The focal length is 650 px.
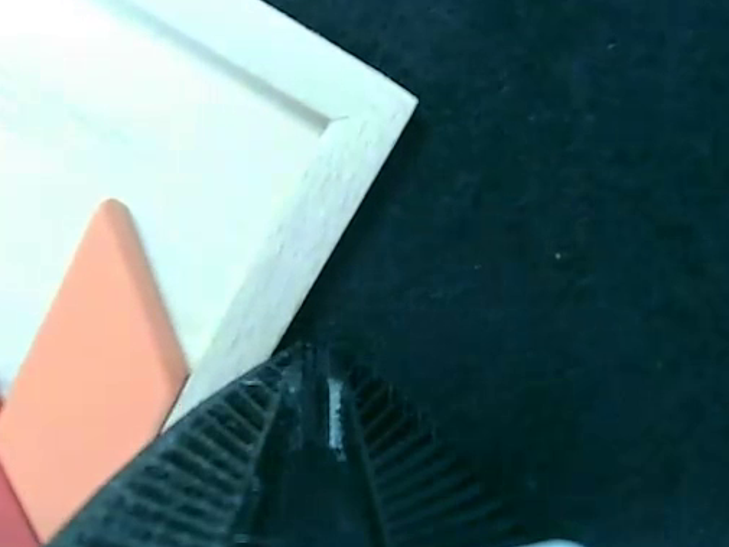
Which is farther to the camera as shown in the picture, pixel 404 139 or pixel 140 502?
pixel 404 139

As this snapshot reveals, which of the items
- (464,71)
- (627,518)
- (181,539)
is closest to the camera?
(181,539)

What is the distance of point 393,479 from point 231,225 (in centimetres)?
4.9

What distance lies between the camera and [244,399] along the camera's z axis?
0.11 meters

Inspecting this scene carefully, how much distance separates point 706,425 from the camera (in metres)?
0.12

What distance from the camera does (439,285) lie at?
0.12 metres

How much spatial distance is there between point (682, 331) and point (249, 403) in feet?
0.26

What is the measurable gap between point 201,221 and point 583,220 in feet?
0.21

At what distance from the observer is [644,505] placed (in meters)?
0.13

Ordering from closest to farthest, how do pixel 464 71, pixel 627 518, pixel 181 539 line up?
pixel 181 539, pixel 464 71, pixel 627 518

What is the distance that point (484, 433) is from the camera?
0.12 metres

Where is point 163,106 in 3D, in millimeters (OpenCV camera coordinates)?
(-32, -27, 105)

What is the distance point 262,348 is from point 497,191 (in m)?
0.05

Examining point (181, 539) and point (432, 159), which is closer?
point (181, 539)

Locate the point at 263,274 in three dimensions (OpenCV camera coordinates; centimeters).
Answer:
(-1.8, 0.0, 11.3)

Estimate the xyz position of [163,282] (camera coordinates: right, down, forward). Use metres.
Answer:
(-0.035, 0.002, 0.114)

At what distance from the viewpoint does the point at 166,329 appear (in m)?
0.12

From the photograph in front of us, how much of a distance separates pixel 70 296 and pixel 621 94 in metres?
0.10

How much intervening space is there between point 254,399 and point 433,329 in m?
0.03

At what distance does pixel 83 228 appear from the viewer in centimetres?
11.0

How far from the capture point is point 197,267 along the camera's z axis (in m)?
0.11

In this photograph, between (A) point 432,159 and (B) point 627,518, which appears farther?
(B) point 627,518

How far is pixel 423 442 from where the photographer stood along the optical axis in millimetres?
101
